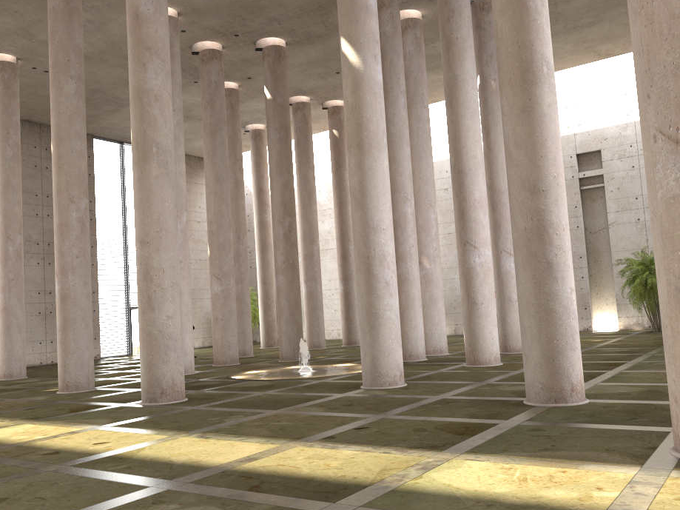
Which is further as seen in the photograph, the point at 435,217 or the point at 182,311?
the point at 435,217

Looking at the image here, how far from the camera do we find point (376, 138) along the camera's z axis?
12.6m

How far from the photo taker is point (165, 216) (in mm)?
12245

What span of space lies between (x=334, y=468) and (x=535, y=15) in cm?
697

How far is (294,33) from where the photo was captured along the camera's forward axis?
21230 millimetres

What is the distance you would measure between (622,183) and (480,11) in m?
11.1

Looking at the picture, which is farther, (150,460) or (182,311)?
(182,311)

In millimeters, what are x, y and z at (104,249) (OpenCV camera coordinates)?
(-11177, -246, 31016)

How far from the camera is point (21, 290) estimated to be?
20.9m

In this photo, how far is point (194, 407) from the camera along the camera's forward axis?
36.6 feet

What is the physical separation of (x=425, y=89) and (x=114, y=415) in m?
13.7

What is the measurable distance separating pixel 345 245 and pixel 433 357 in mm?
10098

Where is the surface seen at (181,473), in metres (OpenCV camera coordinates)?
(-1.54, 2.13, 6.37)

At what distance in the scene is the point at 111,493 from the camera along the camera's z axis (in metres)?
5.77

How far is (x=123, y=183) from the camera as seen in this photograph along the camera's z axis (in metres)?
32.2

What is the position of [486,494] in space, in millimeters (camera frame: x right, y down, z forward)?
(1124, 1840, 5047)

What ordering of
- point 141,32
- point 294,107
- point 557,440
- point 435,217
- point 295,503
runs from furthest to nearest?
point 294,107, point 435,217, point 141,32, point 557,440, point 295,503

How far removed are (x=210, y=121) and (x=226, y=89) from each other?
4472 millimetres

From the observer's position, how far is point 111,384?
54.2 ft

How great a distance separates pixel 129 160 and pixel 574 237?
21368mm

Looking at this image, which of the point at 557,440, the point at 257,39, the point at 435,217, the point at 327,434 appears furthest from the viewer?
the point at 257,39

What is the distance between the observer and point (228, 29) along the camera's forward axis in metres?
20.6

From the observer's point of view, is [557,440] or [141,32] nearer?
[557,440]
